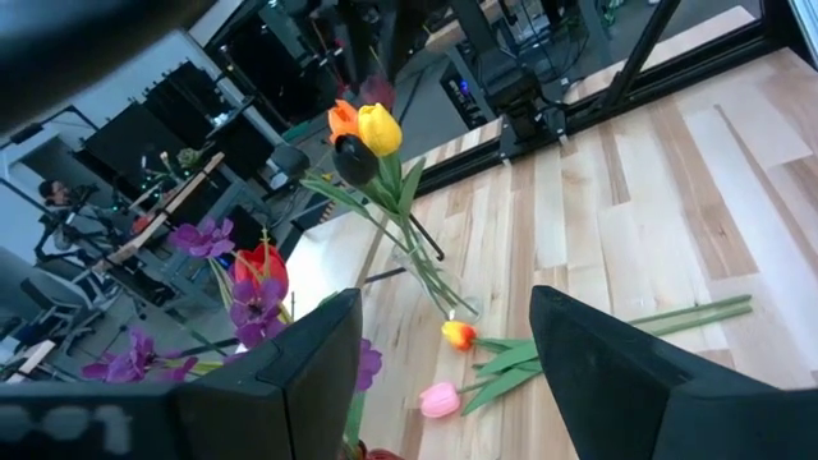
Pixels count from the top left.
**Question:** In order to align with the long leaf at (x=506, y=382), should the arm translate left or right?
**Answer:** right

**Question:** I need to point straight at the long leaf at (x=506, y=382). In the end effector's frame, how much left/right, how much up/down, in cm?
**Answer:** 9.2 cm to the right, 24.9 cm down

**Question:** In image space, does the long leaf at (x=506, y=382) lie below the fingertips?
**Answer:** yes

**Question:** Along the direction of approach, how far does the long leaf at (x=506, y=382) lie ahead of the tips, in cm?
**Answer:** 27.0 cm

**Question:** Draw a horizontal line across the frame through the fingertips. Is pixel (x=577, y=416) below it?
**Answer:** yes

